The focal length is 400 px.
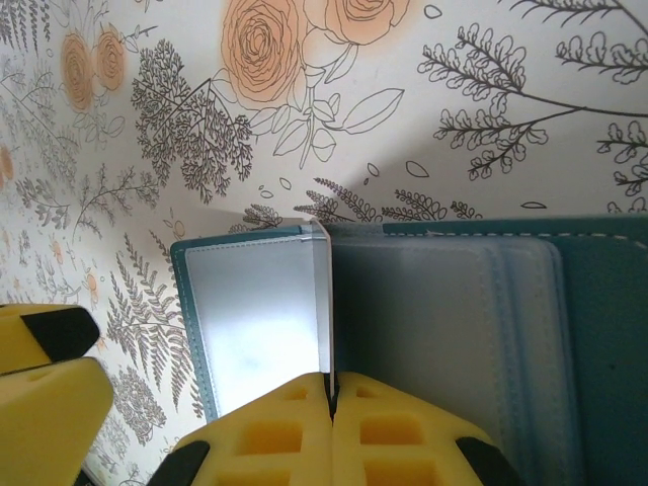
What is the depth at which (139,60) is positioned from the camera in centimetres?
17.4

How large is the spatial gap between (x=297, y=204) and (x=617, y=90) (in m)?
0.088

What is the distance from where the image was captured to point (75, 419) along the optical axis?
0.330ft

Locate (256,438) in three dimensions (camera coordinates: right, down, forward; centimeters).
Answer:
(-1.3, 3.5, 7.1)

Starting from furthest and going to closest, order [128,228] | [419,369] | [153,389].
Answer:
[153,389], [128,228], [419,369]

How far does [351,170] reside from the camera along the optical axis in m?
0.115

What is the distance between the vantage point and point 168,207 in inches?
7.18

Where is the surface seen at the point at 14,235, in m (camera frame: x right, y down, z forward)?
(-0.286, -0.007, 0.358)

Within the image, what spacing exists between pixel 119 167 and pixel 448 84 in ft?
0.578

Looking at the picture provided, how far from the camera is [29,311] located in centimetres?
15.2

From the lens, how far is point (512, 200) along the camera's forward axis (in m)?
0.090

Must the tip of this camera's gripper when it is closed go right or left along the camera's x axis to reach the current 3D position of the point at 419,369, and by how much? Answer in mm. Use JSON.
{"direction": "right", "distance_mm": 20}

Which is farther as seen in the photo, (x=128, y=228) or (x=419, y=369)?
(x=128, y=228)

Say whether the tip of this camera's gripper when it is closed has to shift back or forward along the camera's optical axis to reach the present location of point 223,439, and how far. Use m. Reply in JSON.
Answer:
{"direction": "back", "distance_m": 0.029}

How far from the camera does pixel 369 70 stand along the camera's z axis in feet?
0.347

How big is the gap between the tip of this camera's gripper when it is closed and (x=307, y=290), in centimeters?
3.7

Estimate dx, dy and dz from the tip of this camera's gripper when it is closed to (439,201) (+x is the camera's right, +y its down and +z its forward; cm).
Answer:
(2.8, -4.6, 0.8)

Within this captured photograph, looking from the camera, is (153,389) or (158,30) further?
(153,389)

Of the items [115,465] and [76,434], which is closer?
[76,434]

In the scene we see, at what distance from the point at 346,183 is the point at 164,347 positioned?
154 mm

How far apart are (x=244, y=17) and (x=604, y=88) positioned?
10.7 centimetres

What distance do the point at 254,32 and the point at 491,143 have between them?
0.086 metres

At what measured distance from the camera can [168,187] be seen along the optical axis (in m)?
0.179

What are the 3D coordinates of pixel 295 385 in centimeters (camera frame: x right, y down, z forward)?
(-0.7, 3.0, 8.3)

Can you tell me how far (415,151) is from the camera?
0.335 ft

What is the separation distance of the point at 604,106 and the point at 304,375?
0.082 metres

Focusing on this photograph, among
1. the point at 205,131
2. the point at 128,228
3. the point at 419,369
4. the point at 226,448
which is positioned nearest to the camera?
the point at 226,448
